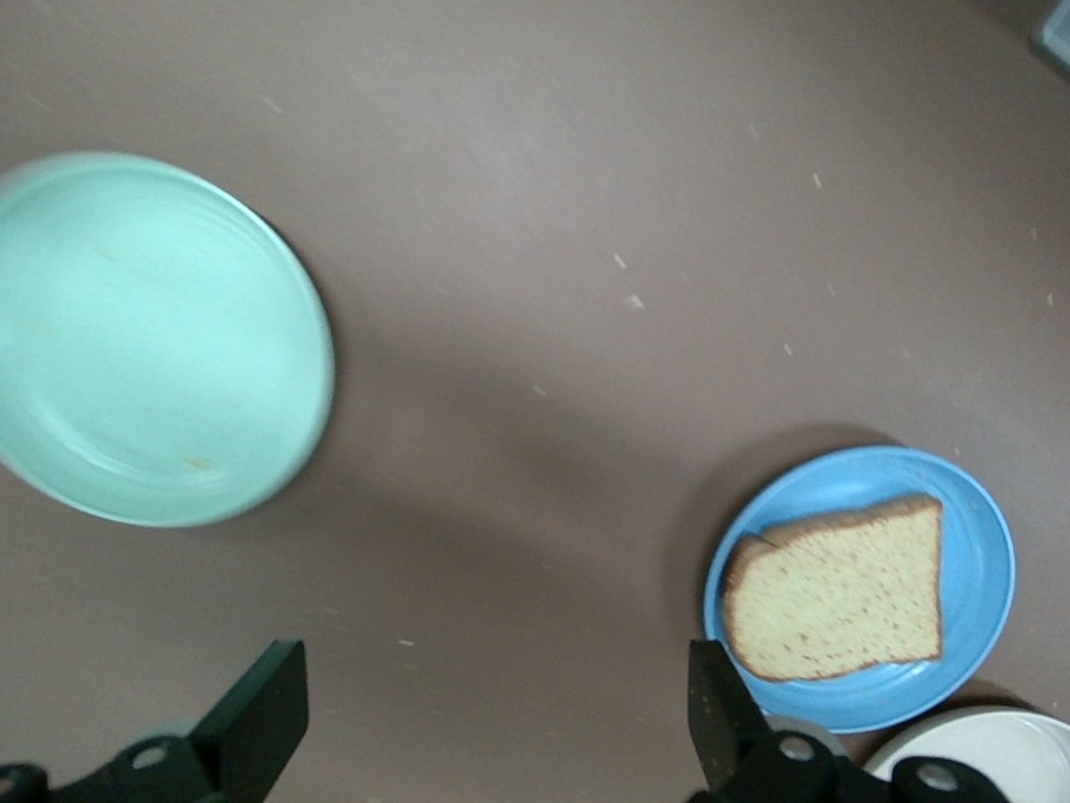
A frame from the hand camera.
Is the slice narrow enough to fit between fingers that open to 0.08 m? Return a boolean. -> False
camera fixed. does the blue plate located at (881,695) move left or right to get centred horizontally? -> Left
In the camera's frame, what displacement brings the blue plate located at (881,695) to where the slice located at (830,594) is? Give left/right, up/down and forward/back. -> 0.05 m to the left, 0.08 m up, 0.03 m back
